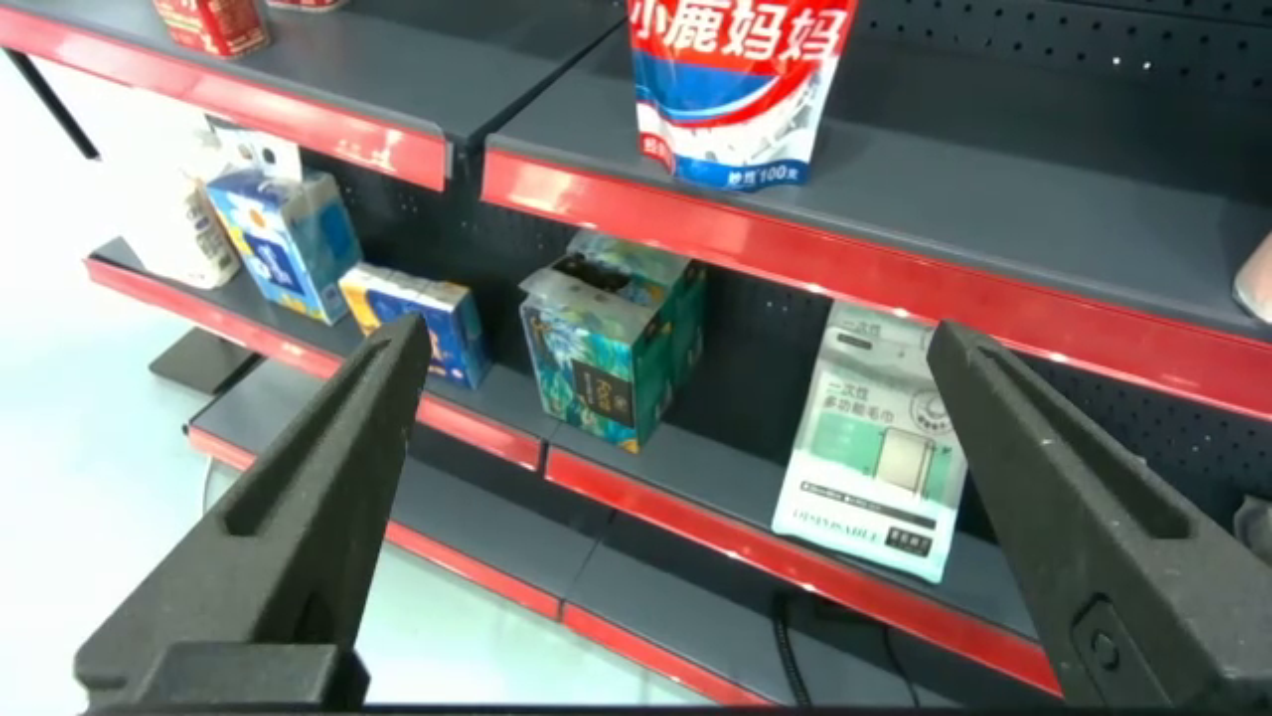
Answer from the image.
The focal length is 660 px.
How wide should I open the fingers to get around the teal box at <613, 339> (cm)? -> Approximately 14.4 centimeters
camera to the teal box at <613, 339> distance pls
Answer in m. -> Approximately 0.615 meters
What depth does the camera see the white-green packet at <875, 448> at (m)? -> Approximately 0.665 meters
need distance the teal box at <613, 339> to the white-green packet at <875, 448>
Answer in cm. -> Approximately 29.1 centimeters
